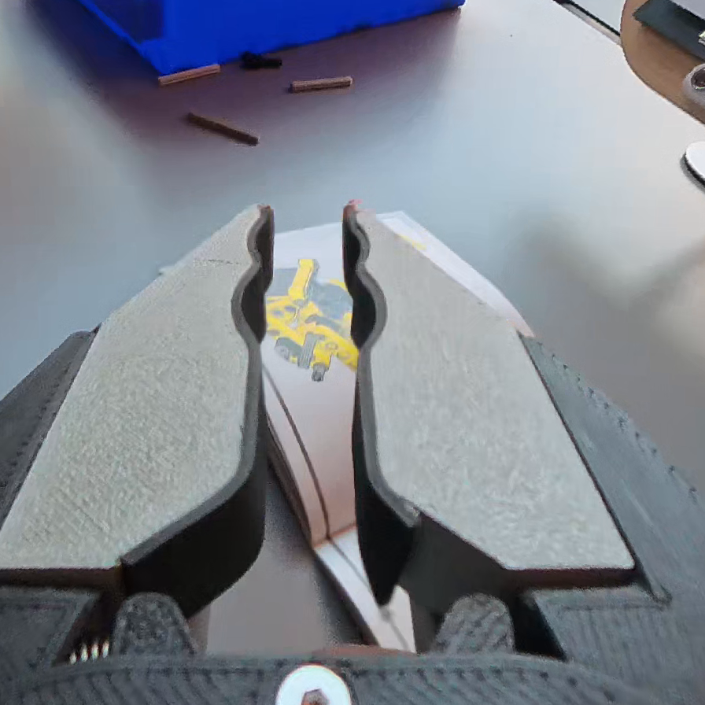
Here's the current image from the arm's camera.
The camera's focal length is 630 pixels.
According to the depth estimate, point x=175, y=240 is 0.255 m from the camera.
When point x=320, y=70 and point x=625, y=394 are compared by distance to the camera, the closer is point x=625, y=394.
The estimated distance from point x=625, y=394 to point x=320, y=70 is 0.250 m.
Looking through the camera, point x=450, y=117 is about 0.361 m away.
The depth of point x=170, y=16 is 0.298 m.
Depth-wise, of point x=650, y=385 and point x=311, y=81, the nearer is point x=650, y=385.
